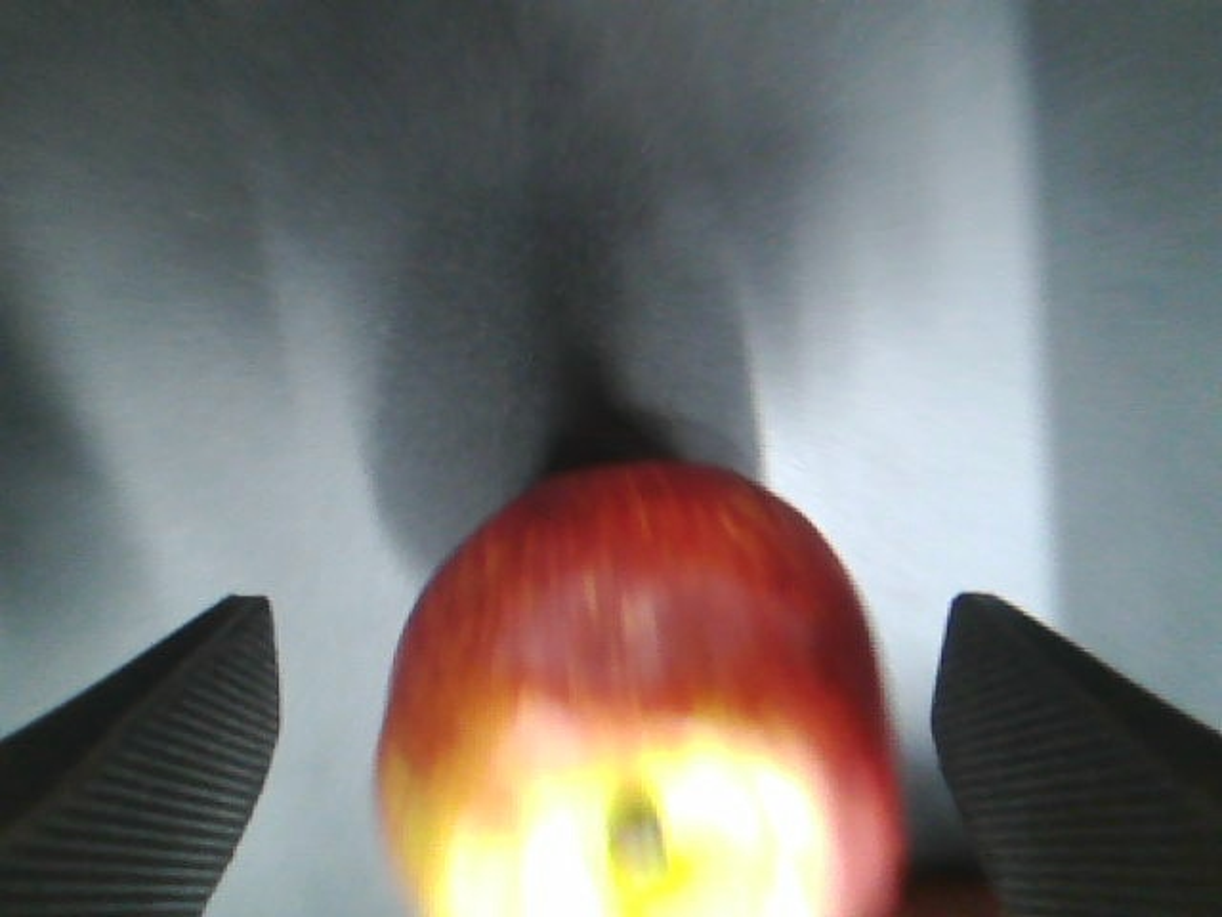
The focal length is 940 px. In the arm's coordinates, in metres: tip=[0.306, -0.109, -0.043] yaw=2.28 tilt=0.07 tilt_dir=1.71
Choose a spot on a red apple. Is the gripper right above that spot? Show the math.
Red apple: at (638, 725)
Where the gripper would land: (626, 667)
Offset right in the picture: about 0.000 m
Offset up in the picture: about 0.006 m (as if seen from straight overhead; perspective puts the point's pixel below the landing spot)
Picture right, in the arm's axes = (cos(yaw), sin(yaw)) = (cos(2.28), sin(2.28)) = (-0.651, 0.759)
Picture up, in the arm's axes = (-sin(yaw), cos(yaw)) = (-0.759, -0.651)
Move = offset right * picture right + offset up * picture up = 0.000 * (-0.651, 0.759) + 0.006 * (-0.759, -0.651) = (-0.005, -0.004) m
Goal = tip + move = (0.306, -0.109) + (-0.005, -0.004) = (0.301, -0.113) m
Distance to move = sqrt((-0.005)^2 + (-0.004)^2) = 0.006 m
Lined up (within 0.02 m)? 0.006 < 0.02, so yes
